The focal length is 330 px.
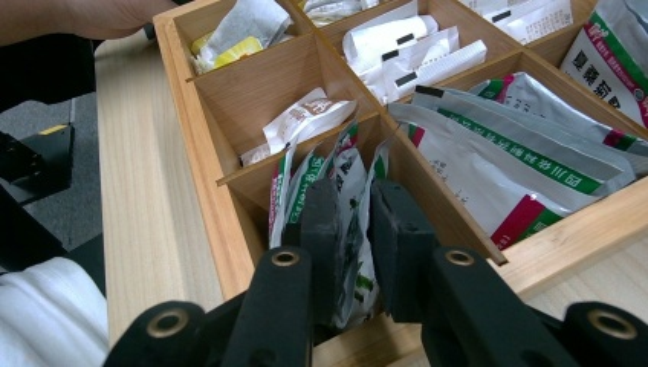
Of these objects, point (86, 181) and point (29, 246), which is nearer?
point (29, 246)

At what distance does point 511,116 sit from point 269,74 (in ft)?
0.39

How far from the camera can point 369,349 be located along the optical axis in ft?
0.29

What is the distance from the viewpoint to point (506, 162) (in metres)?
0.12

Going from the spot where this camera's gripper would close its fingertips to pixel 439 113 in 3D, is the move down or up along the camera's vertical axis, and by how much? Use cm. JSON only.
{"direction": "up", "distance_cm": 3.3}

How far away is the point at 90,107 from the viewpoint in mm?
1251

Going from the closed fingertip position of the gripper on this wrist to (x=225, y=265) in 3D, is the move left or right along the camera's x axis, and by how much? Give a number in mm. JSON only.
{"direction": "left", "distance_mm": 41}

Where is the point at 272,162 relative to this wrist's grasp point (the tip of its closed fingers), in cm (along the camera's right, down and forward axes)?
(-2.8, -1.4, 1.6)

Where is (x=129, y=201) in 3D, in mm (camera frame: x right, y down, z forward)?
(-131, 12, 222)

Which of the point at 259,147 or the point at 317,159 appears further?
the point at 259,147

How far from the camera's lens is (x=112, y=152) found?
25.0 centimetres

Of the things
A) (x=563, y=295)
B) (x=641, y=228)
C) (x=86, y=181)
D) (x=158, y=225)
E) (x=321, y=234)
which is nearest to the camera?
(x=321, y=234)

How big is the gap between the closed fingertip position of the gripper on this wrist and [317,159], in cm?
2.4

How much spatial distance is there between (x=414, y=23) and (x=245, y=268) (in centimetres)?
15.9

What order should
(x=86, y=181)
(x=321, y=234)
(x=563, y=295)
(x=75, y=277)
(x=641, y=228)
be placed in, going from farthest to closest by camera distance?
1. (x=86, y=181)
2. (x=75, y=277)
3. (x=563, y=295)
4. (x=641, y=228)
5. (x=321, y=234)

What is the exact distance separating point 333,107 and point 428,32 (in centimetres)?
7.8

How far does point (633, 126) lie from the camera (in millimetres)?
114

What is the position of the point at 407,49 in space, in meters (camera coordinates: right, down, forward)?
(0.041, -0.066, 0.163)

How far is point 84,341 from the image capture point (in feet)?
0.70

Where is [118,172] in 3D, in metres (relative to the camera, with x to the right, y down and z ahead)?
(-0.148, -0.008, 0.238)

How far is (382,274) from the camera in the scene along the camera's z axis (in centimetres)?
8.2

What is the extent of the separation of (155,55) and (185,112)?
208 mm

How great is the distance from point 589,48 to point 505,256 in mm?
107

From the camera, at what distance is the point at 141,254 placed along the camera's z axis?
199mm

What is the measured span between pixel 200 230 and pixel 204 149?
0.267ft

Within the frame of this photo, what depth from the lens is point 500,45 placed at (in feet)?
0.49

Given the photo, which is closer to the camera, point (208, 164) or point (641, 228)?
point (641, 228)
